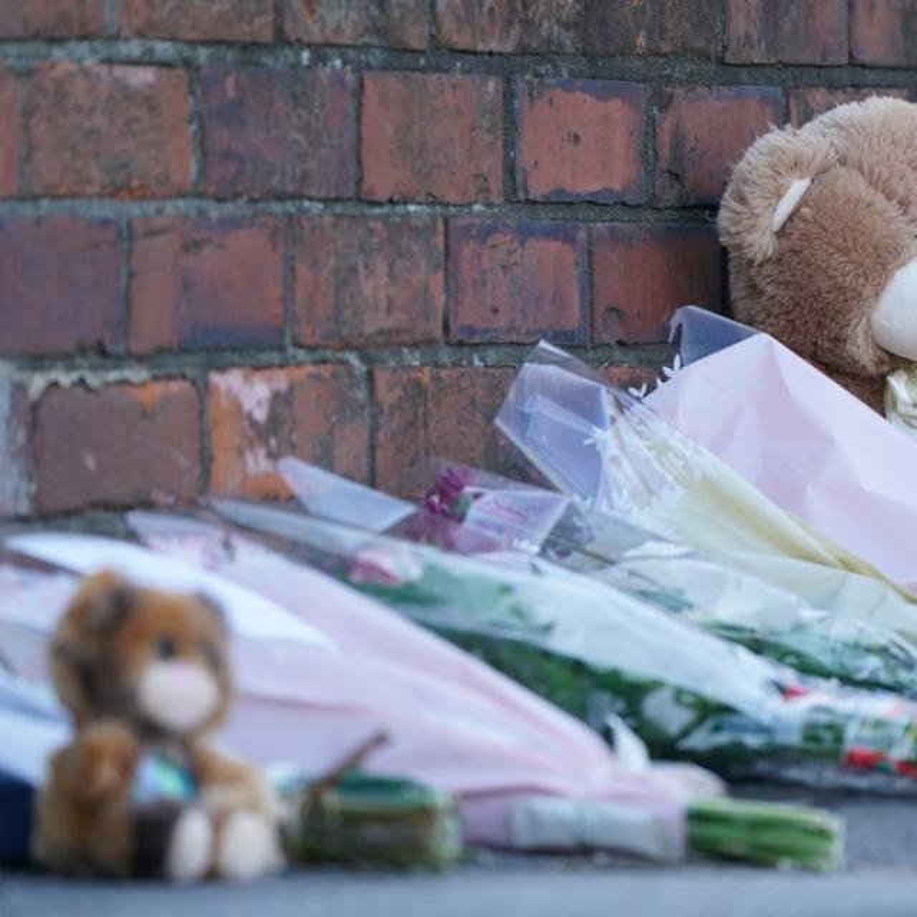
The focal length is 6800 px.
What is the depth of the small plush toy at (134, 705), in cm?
322.8
